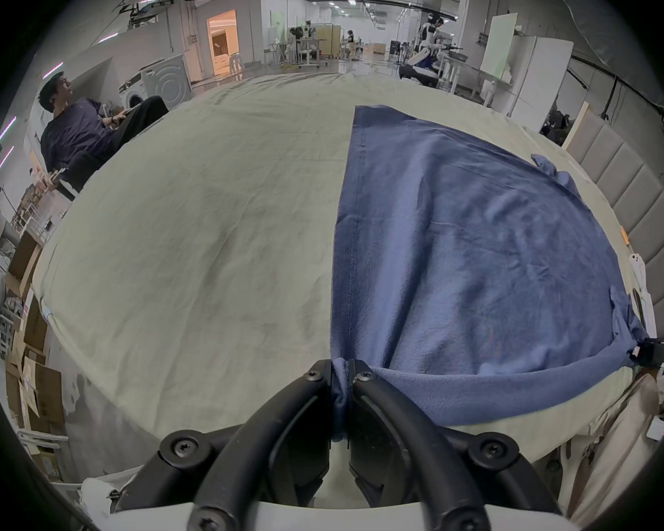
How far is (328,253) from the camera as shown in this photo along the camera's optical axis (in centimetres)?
17.0

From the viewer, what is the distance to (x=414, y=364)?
120 millimetres

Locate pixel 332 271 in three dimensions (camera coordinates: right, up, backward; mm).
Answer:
(0, -4, -161)

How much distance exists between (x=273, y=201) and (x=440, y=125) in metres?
0.361

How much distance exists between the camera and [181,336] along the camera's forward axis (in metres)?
0.131

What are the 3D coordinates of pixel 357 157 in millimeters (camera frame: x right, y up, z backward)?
(31, 136, -245)

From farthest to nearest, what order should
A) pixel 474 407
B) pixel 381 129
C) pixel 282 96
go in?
pixel 282 96, pixel 381 129, pixel 474 407

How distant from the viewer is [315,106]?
1.210ft

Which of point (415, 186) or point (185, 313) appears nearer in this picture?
point (185, 313)

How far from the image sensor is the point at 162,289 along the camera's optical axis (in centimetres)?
14.9

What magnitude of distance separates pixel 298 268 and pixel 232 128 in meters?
0.346

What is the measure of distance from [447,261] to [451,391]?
0.103 metres

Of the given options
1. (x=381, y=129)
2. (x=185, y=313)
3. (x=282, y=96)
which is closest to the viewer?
(x=185, y=313)

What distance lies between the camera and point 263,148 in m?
0.266

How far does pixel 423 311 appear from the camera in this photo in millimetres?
141

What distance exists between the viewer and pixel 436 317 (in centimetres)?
13.6

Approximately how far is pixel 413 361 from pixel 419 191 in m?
0.167

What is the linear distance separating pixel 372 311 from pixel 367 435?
0.280 feet

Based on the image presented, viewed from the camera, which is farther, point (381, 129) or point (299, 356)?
point (381, 129)

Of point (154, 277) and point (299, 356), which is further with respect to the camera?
point (154, 277)

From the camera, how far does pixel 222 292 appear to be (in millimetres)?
151

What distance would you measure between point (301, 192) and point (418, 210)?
0.119m

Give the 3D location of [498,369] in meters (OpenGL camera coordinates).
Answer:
(0.123, -0.077, -0.112)
